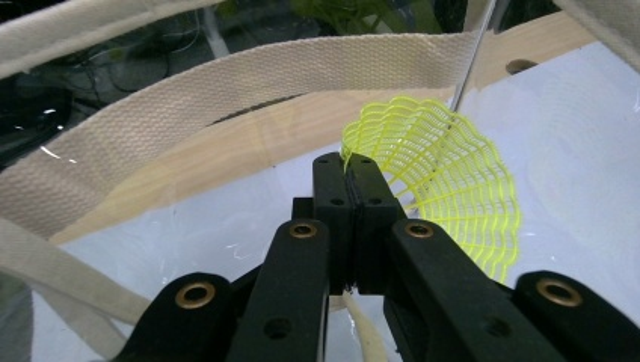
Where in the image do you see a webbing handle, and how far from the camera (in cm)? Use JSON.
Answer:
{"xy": [227, 97], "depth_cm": 13.7}

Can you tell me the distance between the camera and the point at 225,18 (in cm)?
163.0

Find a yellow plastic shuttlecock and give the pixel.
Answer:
(444, 174)

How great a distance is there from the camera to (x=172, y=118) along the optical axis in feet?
0.428

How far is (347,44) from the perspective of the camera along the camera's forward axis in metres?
0.128

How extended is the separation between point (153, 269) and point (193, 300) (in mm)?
214

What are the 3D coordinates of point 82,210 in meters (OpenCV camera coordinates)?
(-0.085, 0.010, 0.116)

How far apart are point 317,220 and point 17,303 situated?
10.80 inches

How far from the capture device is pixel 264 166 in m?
0.309

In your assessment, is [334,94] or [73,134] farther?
[334,94]

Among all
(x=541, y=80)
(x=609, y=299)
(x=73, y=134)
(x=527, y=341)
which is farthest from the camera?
(x=541, y=80)

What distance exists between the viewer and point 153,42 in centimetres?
152.8

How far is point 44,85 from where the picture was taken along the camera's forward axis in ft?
3.834

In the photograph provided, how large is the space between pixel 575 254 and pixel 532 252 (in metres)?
0.034

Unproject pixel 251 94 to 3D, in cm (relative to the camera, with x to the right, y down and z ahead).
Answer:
(-2.9, -3.7, 14.1)

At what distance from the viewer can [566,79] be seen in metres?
0.369

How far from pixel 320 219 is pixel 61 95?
1.547 meters

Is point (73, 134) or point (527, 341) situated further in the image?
point (73, 134)

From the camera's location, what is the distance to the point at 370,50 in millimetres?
129
